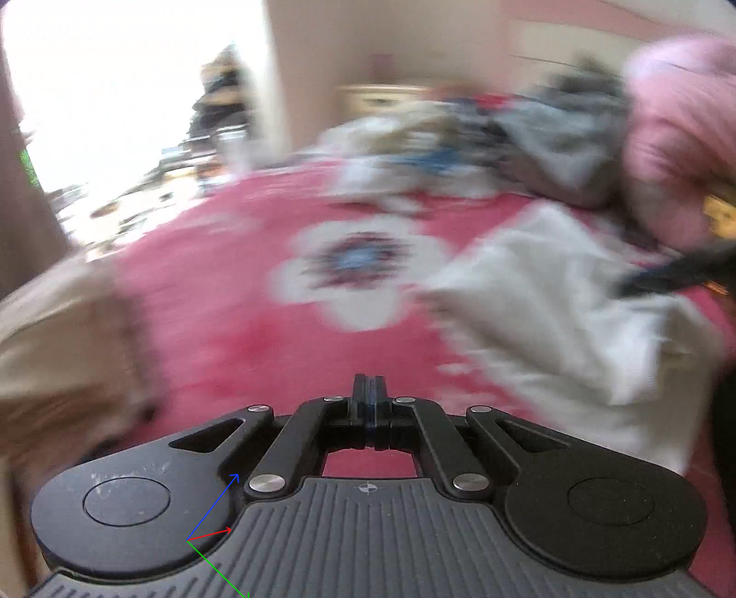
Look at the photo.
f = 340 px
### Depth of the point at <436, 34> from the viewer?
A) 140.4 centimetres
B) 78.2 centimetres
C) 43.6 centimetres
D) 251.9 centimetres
A)

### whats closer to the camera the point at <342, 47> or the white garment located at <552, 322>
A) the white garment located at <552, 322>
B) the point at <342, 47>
A)

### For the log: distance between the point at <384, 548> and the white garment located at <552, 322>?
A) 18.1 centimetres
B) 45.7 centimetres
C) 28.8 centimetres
C)

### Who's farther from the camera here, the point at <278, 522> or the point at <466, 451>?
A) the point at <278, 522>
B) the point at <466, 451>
B)

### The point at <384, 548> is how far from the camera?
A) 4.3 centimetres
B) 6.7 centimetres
A)

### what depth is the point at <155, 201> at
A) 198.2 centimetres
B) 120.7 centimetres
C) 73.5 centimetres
A)

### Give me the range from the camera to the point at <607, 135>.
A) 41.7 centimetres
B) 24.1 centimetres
A)

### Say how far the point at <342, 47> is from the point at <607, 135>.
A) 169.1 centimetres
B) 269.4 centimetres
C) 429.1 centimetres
A)

